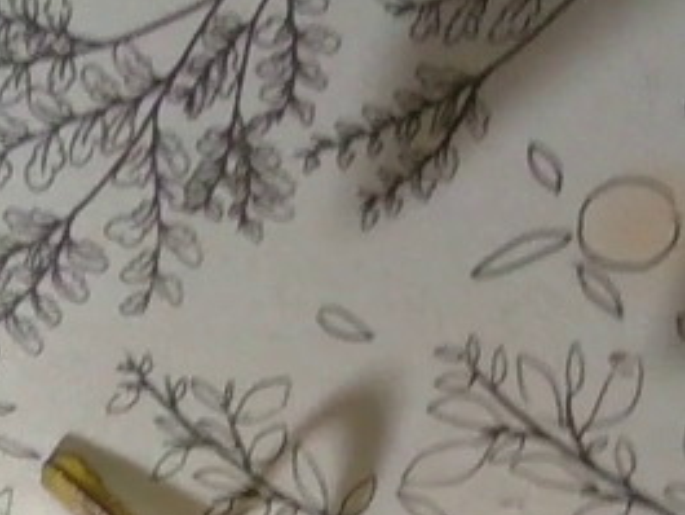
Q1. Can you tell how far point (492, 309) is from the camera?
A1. Point (492, 309) sits about 3.9 inches away.

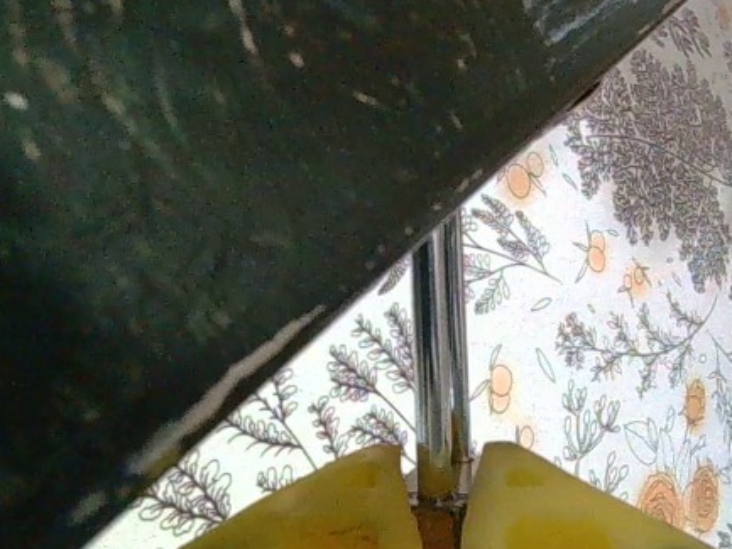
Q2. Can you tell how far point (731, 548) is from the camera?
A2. Point (731, 548) sits about 10.9 inches away.

